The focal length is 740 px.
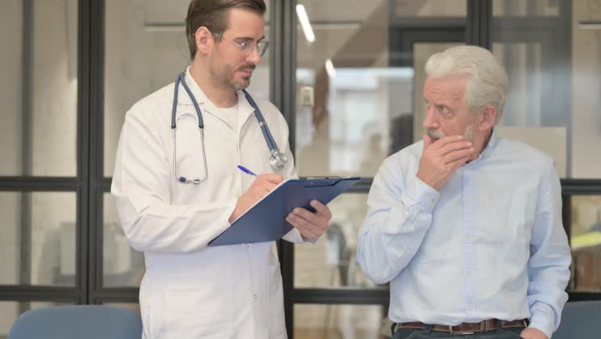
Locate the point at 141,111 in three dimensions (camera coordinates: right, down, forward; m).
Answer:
(-0.52, -0.19, 2.45)

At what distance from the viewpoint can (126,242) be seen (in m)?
3.57

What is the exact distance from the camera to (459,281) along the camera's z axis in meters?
2.20

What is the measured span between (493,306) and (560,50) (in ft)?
5.54

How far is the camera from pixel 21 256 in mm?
3598

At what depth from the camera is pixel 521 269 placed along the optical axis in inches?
88.9

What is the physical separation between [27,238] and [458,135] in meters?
2.29

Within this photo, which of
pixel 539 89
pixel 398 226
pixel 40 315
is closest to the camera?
pixel 398 226

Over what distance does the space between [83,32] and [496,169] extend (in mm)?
2138

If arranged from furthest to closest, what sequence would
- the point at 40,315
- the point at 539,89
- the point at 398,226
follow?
the point at 539,89
the point at 40,315
the point at 398,226

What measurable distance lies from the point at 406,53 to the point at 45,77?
1721 mm

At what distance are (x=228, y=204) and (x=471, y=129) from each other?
2.57ft

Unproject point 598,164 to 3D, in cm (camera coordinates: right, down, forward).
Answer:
(138, -2, 341)

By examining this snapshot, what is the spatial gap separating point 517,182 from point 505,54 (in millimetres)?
1285

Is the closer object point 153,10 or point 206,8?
point 206,8

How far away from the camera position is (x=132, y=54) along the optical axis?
354 cm

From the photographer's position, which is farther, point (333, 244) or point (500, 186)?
point (333, 244)

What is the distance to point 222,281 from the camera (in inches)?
94.4

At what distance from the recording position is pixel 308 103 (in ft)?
11.4

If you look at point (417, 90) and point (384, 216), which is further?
point (417, 90)

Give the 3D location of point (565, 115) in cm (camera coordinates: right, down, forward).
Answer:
(123, -25, 342)

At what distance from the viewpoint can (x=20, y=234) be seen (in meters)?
3.60

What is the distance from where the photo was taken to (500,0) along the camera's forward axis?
136 inches
